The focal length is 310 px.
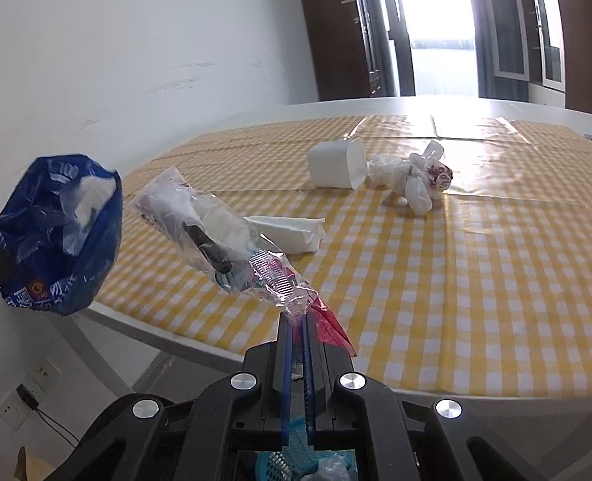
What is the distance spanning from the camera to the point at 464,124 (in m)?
0.629

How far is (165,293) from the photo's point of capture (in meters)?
0.278

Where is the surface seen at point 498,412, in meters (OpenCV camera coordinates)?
(0.122, 0.102, 0.136)

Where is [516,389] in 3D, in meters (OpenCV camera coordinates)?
(0.129, 0.086, 0.132)

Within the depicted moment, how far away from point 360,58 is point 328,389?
8.523 feet

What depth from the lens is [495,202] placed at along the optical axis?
0.311m

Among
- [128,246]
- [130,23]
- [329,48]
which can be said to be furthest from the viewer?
[329,48]

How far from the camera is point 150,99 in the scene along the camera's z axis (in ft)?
3.117

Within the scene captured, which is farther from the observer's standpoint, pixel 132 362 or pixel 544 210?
pixel 132 362

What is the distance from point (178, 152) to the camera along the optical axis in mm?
840

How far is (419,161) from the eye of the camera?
1.062 feet

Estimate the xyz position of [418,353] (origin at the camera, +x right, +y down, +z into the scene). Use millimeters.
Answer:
(77, 71, 176)

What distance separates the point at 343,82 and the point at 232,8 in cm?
126.3

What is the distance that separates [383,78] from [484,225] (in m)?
3.123

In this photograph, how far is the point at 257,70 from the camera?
5.185 feet

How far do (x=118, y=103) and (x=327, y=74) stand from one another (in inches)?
76.70

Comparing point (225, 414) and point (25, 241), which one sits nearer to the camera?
point (225, 414)

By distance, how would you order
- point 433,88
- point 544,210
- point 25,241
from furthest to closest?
point 433,88 → point 544,210 → point 25,241

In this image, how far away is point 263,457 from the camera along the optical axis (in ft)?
1.788

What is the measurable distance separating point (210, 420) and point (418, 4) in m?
3.869

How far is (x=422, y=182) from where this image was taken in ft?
1.029

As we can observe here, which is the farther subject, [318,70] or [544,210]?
[318,70]

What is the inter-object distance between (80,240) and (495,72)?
3568 millimetres
